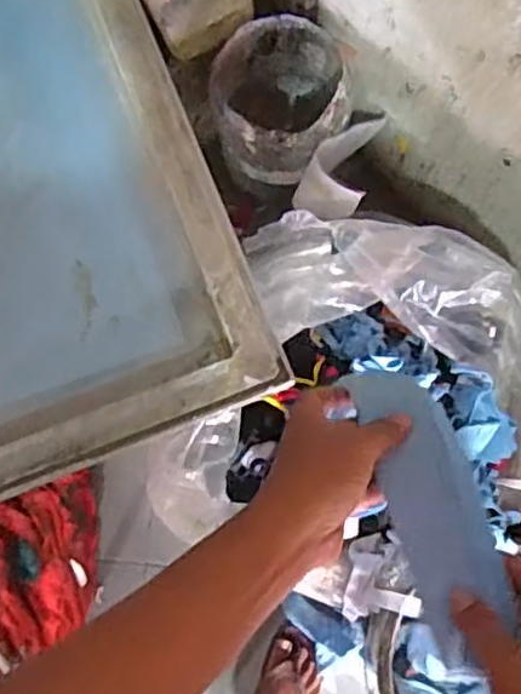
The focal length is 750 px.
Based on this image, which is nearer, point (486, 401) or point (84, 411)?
point (84, 411)

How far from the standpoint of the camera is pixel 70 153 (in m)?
0.72

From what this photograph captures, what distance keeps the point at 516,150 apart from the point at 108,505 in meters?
0.89

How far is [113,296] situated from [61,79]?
0.23m

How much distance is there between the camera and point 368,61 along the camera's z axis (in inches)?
49.06

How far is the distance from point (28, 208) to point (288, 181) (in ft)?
2.25

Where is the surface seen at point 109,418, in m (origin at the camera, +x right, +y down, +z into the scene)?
(-0.129, 0.061, 0.649)

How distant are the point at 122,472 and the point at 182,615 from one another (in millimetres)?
996

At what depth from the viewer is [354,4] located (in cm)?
116.2

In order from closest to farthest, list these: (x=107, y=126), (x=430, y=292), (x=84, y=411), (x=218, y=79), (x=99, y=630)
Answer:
(x=99, y=630), (x=84, y=411), (x=107, y=126), (x=430, y=292), (x=218, y=79)

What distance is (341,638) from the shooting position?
125.5 centimetres

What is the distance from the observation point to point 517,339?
3.356 ft

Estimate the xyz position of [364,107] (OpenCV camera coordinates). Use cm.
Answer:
(18.4, -42.6, 130.9)

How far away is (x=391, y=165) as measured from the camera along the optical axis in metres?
1.37

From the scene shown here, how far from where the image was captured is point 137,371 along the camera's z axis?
66.7cm

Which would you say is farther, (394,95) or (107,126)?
(394,95)

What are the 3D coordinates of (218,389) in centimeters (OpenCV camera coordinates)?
(-3.6, 3.6, 64.4)

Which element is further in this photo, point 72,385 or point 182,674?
point 72,385

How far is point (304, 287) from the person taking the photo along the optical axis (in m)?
1.07

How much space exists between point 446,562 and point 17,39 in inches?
25.14

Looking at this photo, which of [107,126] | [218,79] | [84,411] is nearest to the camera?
[84,411]

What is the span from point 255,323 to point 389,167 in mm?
818

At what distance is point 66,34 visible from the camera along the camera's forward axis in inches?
29.36
